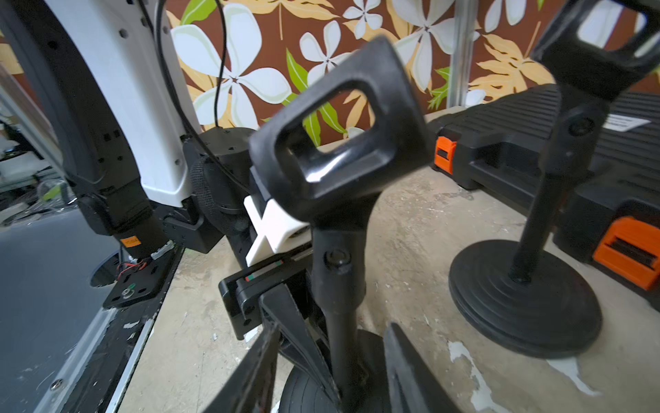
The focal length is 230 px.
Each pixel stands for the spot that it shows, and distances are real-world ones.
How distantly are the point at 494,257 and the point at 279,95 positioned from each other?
56.2 cm

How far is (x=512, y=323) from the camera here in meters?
0.19

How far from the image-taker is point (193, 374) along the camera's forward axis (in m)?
0.23

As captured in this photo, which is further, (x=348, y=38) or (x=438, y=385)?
(x=348, y=38)

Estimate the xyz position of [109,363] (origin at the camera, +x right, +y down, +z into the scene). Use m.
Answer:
(-0.240, 0.160, 0.253)

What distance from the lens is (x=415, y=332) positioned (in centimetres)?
21.6

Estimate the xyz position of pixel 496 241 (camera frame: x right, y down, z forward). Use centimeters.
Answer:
(18.4, 3.6, 25.4)

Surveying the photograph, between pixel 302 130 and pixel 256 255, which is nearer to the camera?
pixel 302 130

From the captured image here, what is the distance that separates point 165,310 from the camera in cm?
29.7

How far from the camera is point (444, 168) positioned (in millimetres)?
380

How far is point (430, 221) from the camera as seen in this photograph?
0.32 metres

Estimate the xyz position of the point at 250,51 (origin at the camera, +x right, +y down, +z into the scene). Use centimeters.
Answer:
(-18.2, -33.5, 53.6)

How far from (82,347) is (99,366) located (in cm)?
4.8

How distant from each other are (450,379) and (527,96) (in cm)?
45.1

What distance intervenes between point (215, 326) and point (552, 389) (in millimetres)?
308

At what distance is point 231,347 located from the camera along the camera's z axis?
0.791 ft

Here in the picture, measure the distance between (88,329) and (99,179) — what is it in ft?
0.60

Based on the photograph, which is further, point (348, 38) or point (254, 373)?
point (348, 38)

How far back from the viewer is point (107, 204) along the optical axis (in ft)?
0.95

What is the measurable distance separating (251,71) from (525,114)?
21.77 inches

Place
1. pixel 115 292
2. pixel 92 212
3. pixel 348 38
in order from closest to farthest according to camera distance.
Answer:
1. pixel 92 212
2. pixel 115 292
3. pixel 348 38

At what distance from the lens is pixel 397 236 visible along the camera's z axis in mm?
315

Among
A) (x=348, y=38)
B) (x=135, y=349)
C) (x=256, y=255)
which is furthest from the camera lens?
(x=348, y=38)
